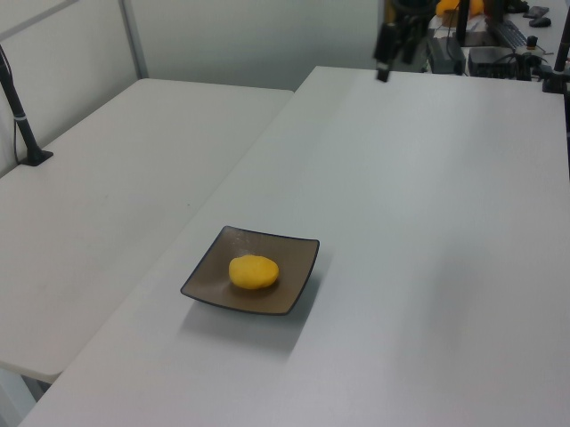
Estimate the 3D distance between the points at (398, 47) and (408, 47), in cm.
9.3
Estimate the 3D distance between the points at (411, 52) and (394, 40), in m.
0.126
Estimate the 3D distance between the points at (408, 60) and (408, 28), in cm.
10.7
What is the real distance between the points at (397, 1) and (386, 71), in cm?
11.2
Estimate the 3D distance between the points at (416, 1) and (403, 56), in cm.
15.3
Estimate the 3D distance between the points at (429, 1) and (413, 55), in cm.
13.9
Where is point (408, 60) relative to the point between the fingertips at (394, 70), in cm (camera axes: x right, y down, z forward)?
2.9, -2.4, 2.2
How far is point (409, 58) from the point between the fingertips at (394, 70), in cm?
4.4
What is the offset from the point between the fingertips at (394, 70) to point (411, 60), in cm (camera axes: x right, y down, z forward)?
3.2, -2.4, 1.8
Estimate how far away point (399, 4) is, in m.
0.850
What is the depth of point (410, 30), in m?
0.878
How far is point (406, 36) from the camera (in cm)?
88.0
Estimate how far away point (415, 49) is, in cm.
95.9
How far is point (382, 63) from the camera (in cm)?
90.0
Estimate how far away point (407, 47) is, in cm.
96.7
